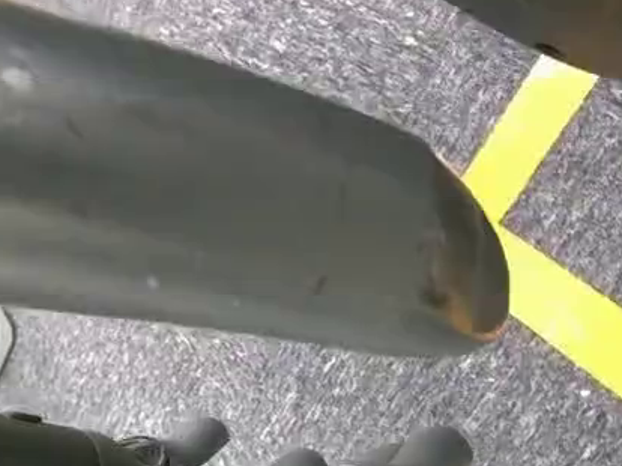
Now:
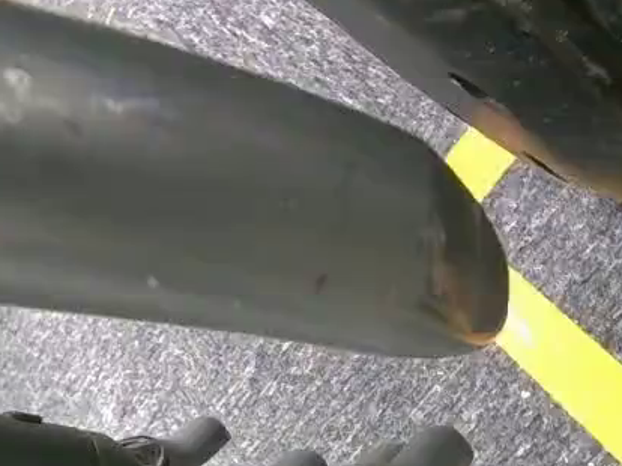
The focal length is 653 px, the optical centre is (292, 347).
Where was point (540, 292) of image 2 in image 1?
[589, 285]
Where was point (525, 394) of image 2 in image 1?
[584, 393]
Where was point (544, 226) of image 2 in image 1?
[586, 216]
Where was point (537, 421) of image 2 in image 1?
[601, 420]
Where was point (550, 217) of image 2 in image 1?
[591, 206]
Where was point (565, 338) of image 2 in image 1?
out of view
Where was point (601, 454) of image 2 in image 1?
out of view
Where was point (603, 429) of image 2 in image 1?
out of view
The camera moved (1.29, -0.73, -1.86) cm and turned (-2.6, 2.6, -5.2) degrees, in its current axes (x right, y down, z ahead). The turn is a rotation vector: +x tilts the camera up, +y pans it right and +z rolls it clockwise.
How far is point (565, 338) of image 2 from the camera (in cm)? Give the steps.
In image 1: out of view, so can't triangulate
Depth ~ 59.2 cm
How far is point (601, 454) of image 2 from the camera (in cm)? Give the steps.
In image 1: out of view, so can't triangulate
Depth ~ 57.0 cm
